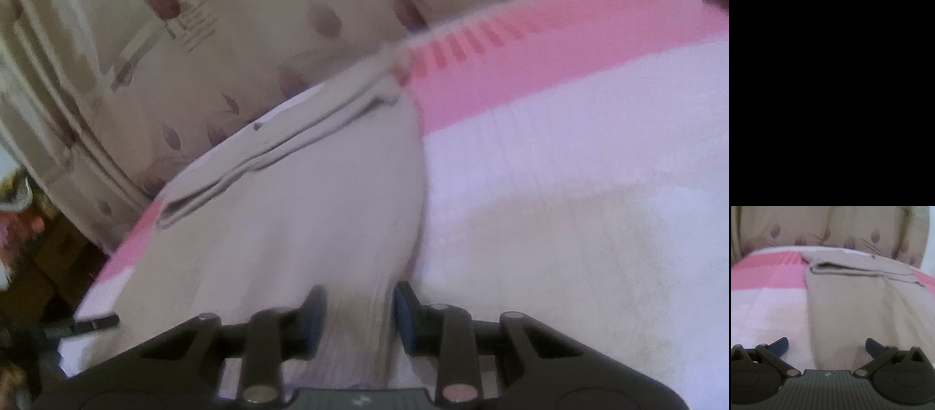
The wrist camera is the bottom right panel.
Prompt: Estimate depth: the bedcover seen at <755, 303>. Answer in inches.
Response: around 7.6 inches

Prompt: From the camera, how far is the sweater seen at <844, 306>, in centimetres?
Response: around 20.6 centimetres

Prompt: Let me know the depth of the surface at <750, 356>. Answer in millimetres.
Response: around 74 millimetres

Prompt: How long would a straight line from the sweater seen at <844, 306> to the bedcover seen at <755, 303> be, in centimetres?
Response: around 17.2 centimetres

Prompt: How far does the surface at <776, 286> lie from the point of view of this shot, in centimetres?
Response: around 24.0 centimetres

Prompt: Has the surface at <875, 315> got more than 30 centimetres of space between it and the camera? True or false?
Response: false

